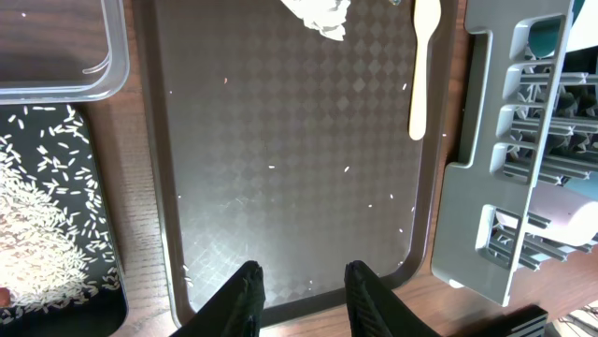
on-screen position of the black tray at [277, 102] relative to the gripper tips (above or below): above
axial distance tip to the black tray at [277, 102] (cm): 20
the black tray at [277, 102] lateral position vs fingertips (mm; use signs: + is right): -22
